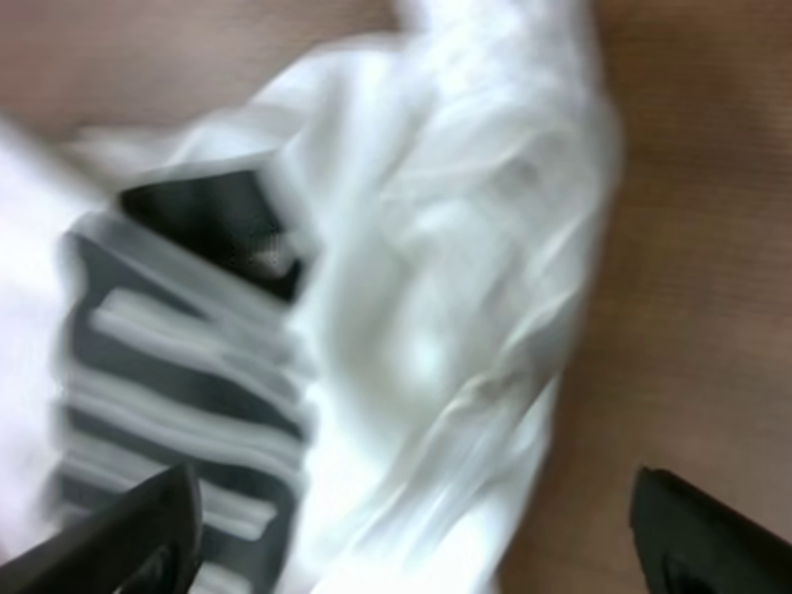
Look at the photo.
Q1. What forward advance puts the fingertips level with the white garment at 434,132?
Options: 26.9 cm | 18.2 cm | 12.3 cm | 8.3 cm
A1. 8.3 cm

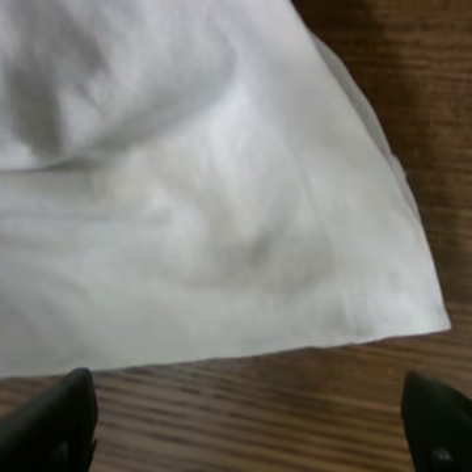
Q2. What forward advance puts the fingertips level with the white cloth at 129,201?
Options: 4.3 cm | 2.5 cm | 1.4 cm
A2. 4.3 cm

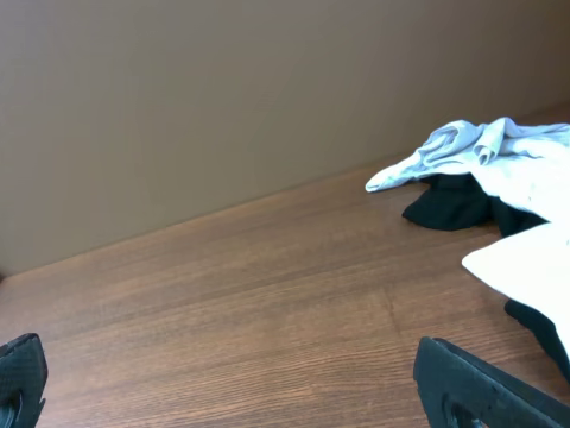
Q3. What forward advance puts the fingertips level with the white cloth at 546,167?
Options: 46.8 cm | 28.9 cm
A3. 28.9 cm

